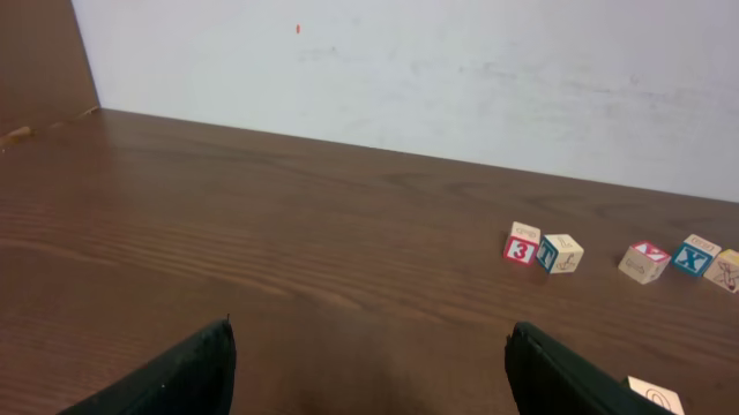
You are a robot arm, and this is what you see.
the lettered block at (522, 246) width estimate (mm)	30
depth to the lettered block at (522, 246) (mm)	387
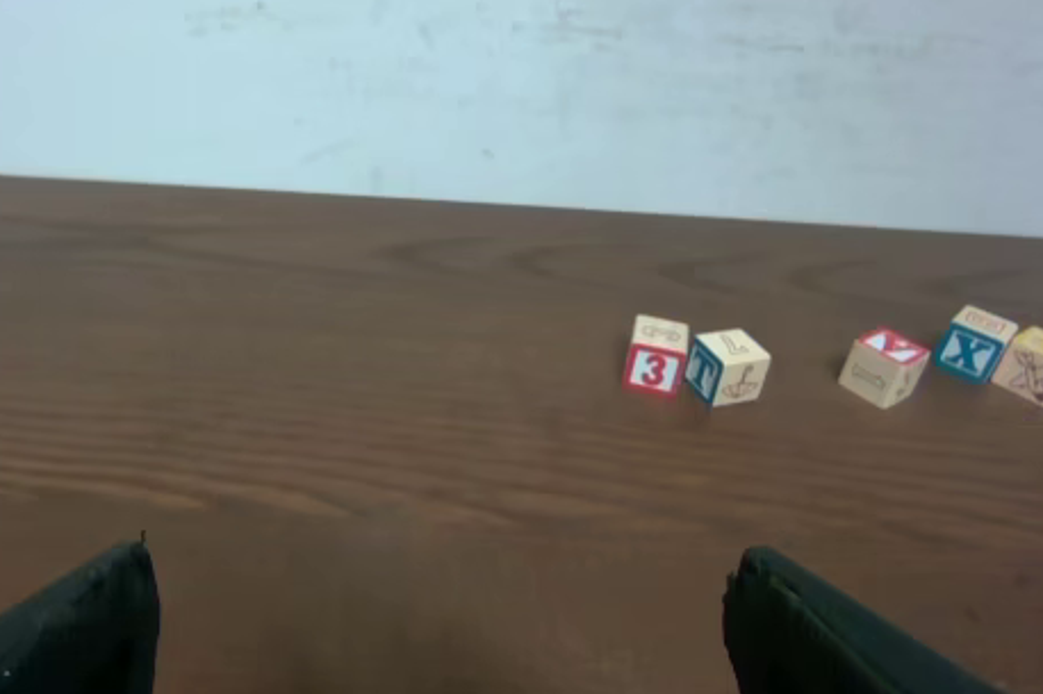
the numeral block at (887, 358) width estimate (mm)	39
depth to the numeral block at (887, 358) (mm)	397
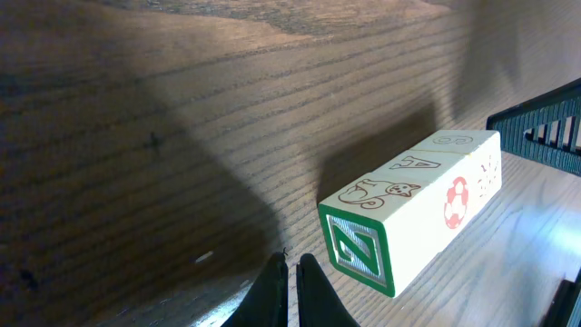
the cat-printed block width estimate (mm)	38
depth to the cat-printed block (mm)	90
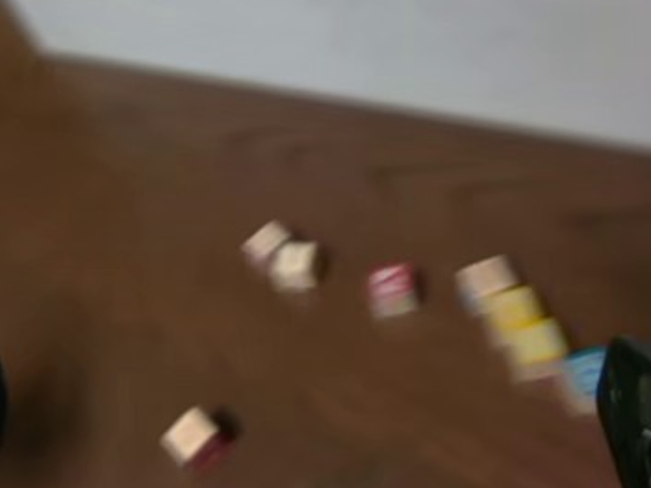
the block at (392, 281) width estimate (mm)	37
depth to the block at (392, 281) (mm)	502
